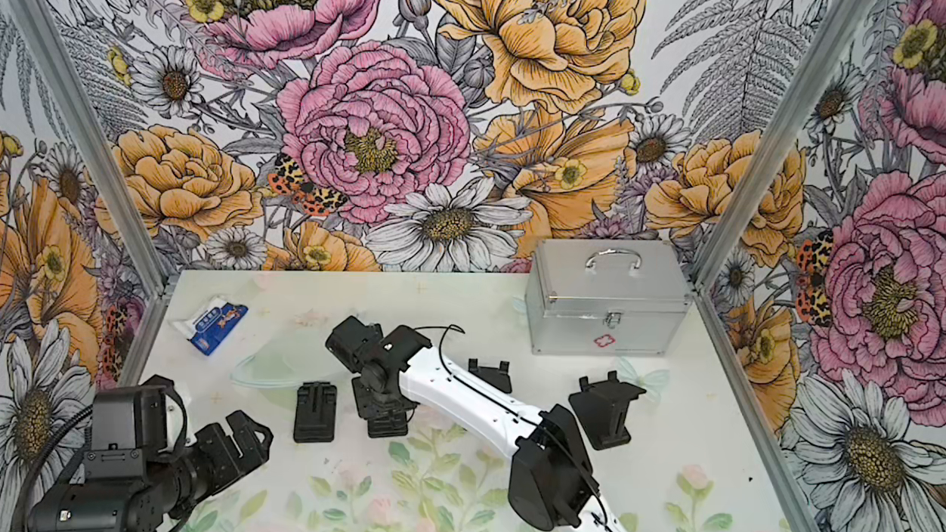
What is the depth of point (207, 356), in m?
1.103
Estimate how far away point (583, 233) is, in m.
1.197
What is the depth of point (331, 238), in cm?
120.2
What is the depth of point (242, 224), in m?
1.177
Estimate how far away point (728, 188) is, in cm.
111.6
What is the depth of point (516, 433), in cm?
63.9
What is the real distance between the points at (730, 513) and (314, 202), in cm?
90.6
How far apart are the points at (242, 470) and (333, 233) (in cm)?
67.7
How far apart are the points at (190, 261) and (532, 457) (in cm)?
92.8
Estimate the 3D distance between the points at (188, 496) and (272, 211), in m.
0.709
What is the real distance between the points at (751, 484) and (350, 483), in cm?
66.1
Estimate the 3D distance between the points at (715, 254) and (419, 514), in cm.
83.7
